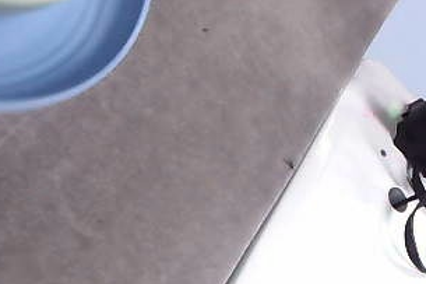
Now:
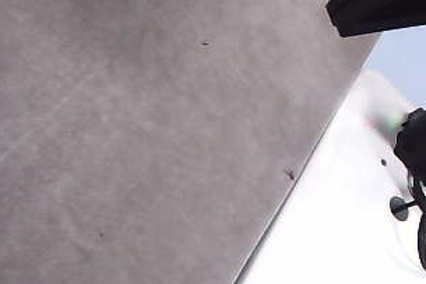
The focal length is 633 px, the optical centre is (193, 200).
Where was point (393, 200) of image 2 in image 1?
[392, 192]
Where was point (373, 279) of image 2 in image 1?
[372, 269]
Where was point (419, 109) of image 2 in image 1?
[420, 100]
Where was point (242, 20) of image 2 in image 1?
[243, 7]
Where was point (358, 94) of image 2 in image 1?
[358, 83]
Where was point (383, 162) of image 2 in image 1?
[382, 153]
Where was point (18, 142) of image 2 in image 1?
[17, 127]
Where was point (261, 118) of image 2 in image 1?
[262, 106]
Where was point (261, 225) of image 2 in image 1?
[261, 214]
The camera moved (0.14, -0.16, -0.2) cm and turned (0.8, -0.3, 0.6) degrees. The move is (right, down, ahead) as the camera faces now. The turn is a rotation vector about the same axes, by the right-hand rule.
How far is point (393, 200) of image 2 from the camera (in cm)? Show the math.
Same point in image 1: (392, 192)
Lens distortion: small
Without the rotation = (392, 192) rotated by (-0.8, 0.3, -0.6) degrees = (396, 199)
Disparity in x = 396 - 393 = 3 px, too small to triangulate
Estimated depth ~ 48.3 cm
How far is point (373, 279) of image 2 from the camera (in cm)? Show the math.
Same point in image 1: (372, 269)
Lens distortion: small
Without the rotation = (372, 269) rotated by (-0.8, 0.3, -0.6) degrees = (377, 276)
Disparity in x = 377 - 373 = 4 px, too small to triangulate
Estimated depth ~ 44.4 cm
